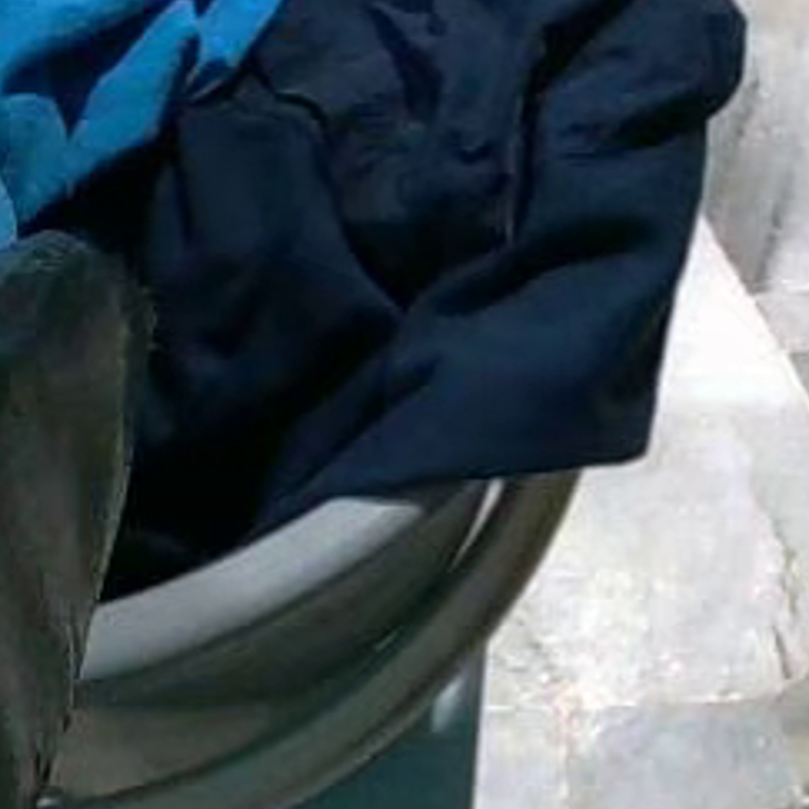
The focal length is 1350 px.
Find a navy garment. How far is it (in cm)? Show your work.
Pixel: (414, 238)
Endpoints: (154, 186), (667, 316)
Apparent size = √((667 − 154)² + (316 − 186)²) = 529 px
Actual size ≈ 12.3 cm
Depth = focal length × actual size / apparent size = 1350 × 12.3 / 529 = 31.4 cm
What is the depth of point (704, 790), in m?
0.812
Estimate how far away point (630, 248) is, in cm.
29.8
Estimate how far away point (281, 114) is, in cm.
32.2
